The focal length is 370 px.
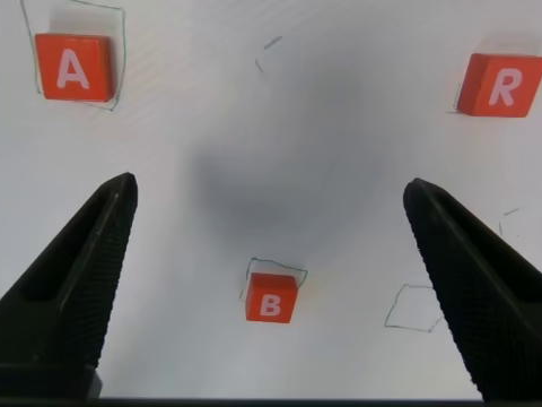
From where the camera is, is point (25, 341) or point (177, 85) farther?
point (177, 85)

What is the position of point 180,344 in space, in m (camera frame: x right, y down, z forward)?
(-0.067, 0.104, 0.264)

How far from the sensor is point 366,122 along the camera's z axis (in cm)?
20.6

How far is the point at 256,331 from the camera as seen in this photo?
267 mm

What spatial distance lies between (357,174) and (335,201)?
2.1cm

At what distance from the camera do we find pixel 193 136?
19.9 cm

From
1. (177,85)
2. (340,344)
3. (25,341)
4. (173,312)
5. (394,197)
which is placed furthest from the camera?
(340,344)

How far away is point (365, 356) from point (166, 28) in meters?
0.265

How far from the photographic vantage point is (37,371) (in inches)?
2.31

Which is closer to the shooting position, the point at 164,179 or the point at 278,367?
the point at 164,179

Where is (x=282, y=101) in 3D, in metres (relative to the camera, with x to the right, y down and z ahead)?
(0.006, -0.055, 0.196)

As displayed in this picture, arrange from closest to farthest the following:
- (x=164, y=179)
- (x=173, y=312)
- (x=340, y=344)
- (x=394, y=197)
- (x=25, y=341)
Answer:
(x=25, y=341), (x=164, y=179), (x=394, y=197), (x=173, y=312), (x=340, y=344)

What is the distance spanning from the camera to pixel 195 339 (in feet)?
0.865

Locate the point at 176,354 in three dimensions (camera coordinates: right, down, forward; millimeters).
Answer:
(-71, 113, 269)

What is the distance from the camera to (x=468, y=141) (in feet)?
0.714

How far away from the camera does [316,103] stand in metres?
0.198

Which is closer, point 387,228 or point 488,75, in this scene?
point 488,75

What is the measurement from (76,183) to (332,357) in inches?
8.76

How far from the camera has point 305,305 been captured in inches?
10.26

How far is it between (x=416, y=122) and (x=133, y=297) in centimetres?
20.8

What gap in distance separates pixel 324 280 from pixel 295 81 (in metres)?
0.133

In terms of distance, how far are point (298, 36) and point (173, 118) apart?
7.7 centimetres

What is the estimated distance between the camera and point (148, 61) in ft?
0.588
